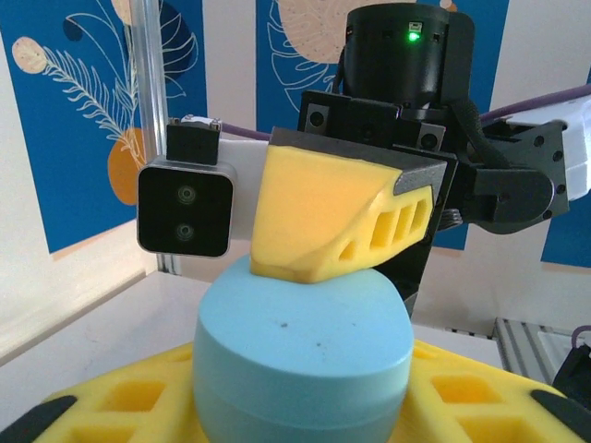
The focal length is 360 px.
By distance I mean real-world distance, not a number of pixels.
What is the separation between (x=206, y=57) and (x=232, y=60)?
2.26 inches

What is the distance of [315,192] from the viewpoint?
7.9 cm

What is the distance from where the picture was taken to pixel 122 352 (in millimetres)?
568

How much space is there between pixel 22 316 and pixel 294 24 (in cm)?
67.1

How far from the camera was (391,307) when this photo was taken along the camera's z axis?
0.072m

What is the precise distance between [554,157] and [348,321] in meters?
0.221

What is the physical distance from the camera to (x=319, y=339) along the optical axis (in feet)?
0.198

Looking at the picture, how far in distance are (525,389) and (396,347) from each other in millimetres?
24

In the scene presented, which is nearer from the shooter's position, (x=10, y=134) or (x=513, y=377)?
(x=513, y=377)

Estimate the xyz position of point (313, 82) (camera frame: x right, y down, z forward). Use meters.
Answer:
(0.032, -0.256, 0.669)

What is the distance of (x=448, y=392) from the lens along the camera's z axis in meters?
0.068

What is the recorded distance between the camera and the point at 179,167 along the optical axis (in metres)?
0.154

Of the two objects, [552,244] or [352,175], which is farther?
[552,244]

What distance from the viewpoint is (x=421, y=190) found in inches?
3.73

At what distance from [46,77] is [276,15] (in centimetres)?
39.8

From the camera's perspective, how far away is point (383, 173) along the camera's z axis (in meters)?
0.079

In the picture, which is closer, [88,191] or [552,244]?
[552,244]

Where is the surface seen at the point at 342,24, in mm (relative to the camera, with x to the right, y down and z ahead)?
(80, -342, 627)

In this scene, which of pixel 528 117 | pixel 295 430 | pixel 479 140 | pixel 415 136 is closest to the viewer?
pixel 295 430

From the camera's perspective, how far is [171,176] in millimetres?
153

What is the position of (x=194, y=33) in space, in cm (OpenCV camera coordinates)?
(-20.2, -37.1, 71.4)

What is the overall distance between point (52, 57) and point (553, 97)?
673mm

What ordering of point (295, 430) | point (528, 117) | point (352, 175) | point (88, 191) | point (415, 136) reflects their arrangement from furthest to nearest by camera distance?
1. point (88, 191)
2. point (528, 117)
3. point (415, 136)
4. point (352, 175)
5. point (295, 430)
